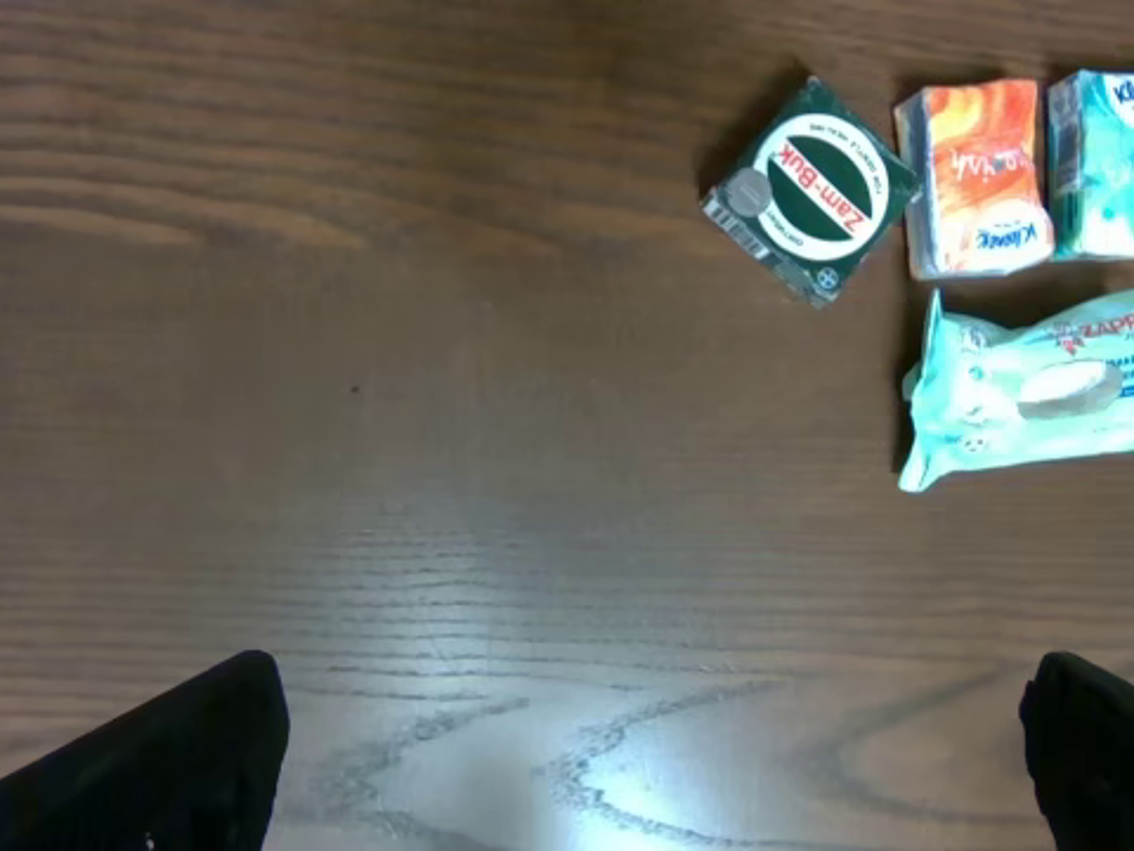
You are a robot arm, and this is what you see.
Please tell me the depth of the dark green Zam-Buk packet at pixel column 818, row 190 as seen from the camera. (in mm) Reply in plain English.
About 297 millimeters.
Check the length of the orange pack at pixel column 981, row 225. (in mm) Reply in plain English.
Approximately 73 millimeters.
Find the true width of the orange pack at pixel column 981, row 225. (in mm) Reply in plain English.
It's about 46 millimeters across.
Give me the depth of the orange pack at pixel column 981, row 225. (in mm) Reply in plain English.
That's 300 millimeters.
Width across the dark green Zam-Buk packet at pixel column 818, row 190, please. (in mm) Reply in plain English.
The dark green Zam-Buk packet at pixel column 818, row 190: about 61 millimeters.
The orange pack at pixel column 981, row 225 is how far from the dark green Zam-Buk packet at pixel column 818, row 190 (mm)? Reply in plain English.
66 millimeters
